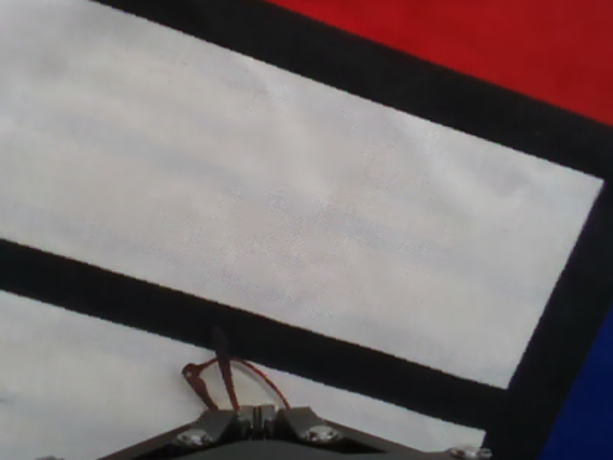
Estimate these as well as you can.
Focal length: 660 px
Operator: Now find how far the surface at (461, 213) is from the surface at (218, 40). Give it in mm. No need to be exact.
Robot: The distance is about 119 mm.
Operator: How much distance separates the camera from the surface at (218, 40) in mm? No need to be exact.
Robot: Its depth is about 251 mm.
Operator: Along the viewing direction, how far away is the surface at (461, 213) in mm? No need to be exact.
Robot: The surface at (461, 213) sits about 277 mm away.
